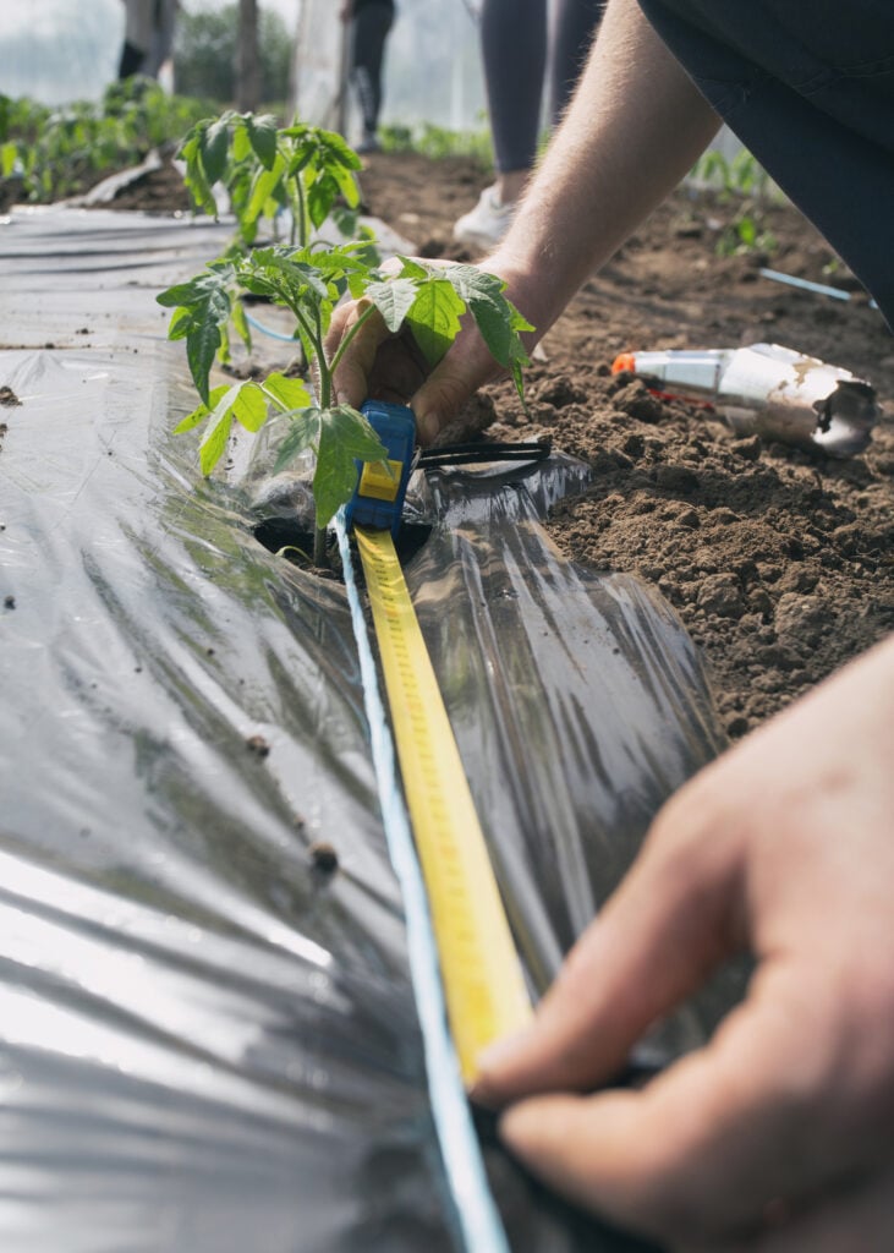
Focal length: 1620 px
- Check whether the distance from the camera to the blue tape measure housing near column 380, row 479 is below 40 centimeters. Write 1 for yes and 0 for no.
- 0
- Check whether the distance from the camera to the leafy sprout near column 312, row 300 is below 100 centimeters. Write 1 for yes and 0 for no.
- 1
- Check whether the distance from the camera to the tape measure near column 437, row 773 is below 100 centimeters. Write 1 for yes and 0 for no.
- 1
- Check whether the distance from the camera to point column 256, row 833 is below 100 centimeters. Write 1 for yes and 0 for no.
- 1
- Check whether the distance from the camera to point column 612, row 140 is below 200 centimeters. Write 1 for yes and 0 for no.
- 1
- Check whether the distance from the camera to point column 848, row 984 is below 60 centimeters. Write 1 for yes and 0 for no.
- 1
